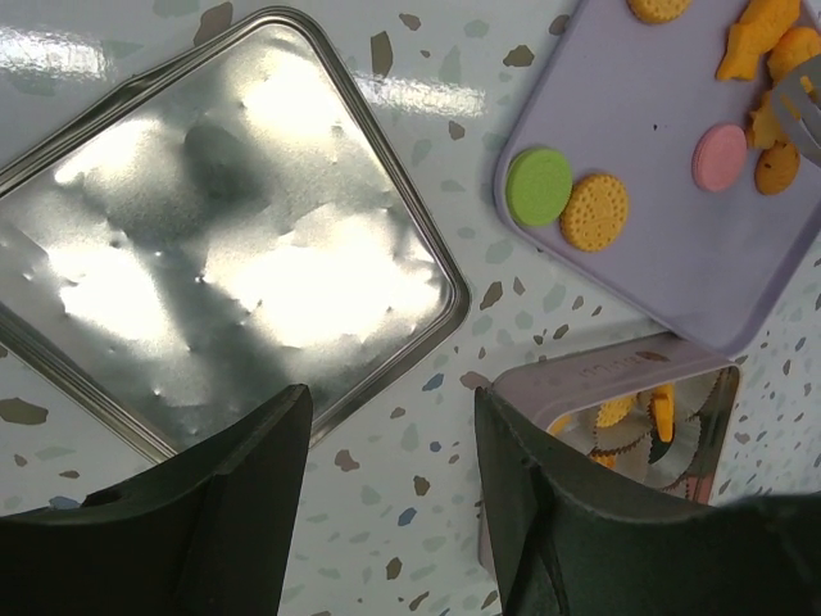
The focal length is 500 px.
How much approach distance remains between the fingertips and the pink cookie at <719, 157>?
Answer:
22.2 centimeters
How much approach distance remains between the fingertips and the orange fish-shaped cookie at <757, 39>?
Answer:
24.8 centimeters
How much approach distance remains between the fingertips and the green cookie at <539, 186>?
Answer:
16.1 centimeters
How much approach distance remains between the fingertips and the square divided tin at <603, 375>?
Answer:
10.8 centimeters
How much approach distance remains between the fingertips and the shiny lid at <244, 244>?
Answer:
10.4 centimeters
